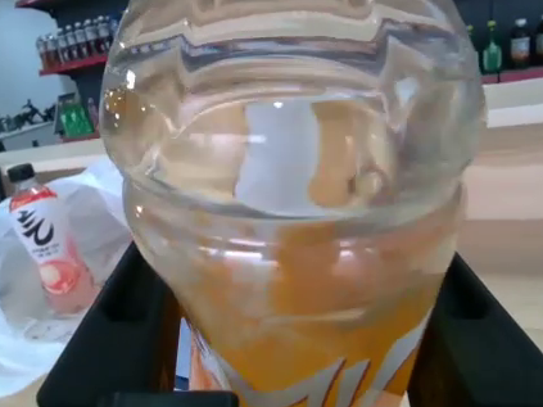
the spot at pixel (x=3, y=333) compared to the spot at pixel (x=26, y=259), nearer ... The spot at pixel (x=3, y=333).
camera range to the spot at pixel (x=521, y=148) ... 47.8 centimetres.
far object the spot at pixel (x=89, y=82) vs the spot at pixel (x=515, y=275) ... The spot at pixel (x=89, y=82).
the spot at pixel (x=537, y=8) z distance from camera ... 153.5 centimetres.
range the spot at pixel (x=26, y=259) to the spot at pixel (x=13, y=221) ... 11.2 centimetres.
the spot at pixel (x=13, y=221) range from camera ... 46.2 centimetres.
